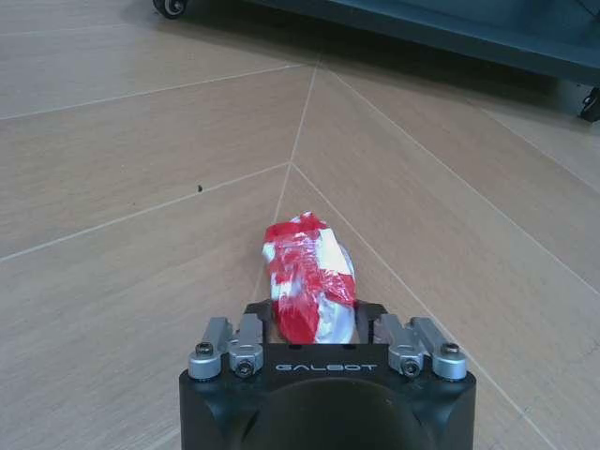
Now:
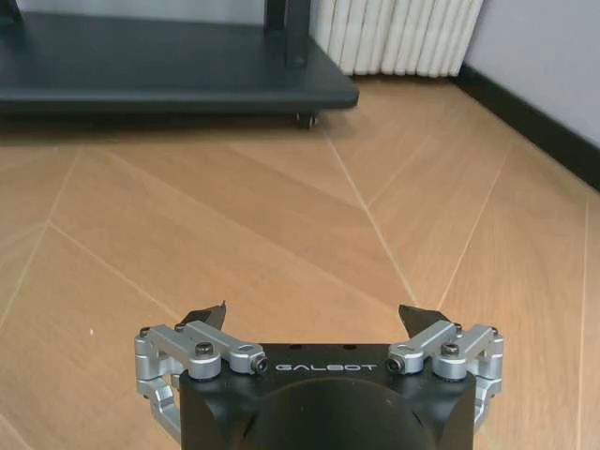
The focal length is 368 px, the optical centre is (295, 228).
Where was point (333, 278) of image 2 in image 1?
out of view
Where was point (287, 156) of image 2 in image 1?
[570, 150]
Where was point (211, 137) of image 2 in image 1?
[466, 98]
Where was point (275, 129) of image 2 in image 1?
[544, 108]
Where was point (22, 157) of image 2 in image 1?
[252, 67]
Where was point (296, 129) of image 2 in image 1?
[572, 115]
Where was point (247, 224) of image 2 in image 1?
[546, 241]
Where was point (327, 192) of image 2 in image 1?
out of view
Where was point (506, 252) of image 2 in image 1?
out of view
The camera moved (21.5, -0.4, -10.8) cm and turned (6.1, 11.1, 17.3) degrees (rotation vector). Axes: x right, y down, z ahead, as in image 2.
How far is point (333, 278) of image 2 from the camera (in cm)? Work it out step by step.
Match in image 1: out of view, so can't triangulate
Depth by eye ≈ 41.3 cm
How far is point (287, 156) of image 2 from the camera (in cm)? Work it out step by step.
Match in image 1: (570, 150)
Lens distortion: small
Without the rotation = (570, 150) rotated by (-6.1, -11.1, -17.3) degrees = (443, 138)
Parallax in x = 443 − 287 = 156 px
Pixels from centre = 443 − 295 = 148 px
Depth = (focal length × move right − pixels from centre × move ahead) ÷ parallax = (368 × 21.5 − 148 × (-10.8)) ÷ 156 = (7912 − (-1598.4)) ÷ 156 = 9510.4 ÷ 156 = 61.0 cm
